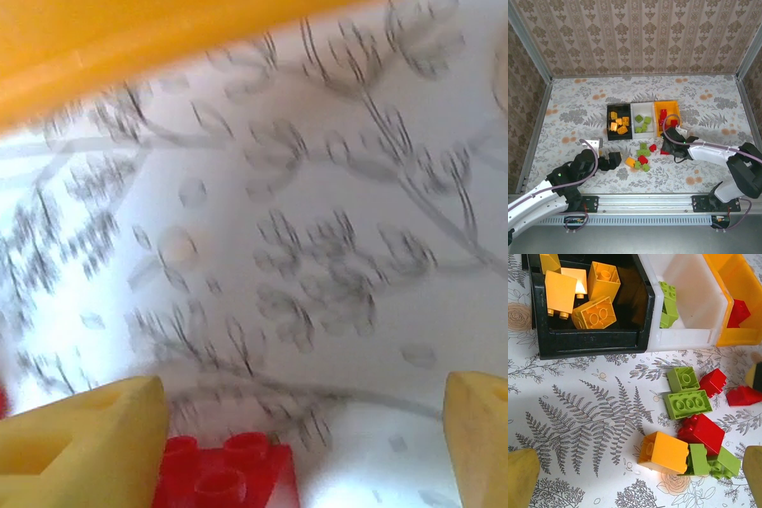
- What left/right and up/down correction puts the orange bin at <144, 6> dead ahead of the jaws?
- left by 0.026 m; up by 0.068 m
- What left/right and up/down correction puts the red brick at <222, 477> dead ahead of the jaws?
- left by 0.016 m; down by 0.014 m
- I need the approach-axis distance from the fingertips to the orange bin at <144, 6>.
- approx. 0.016 m
